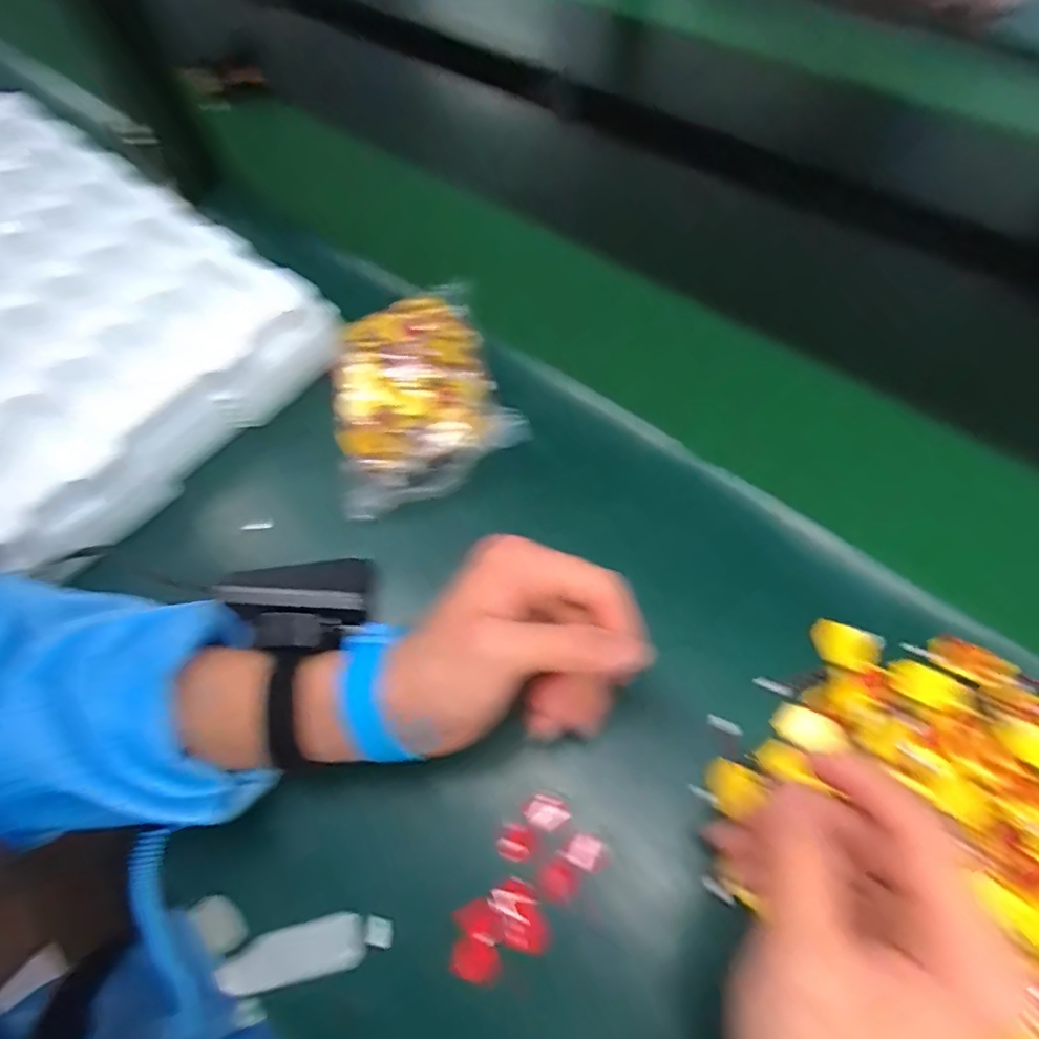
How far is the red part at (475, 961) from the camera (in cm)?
27.7
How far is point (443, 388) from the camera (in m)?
0.39
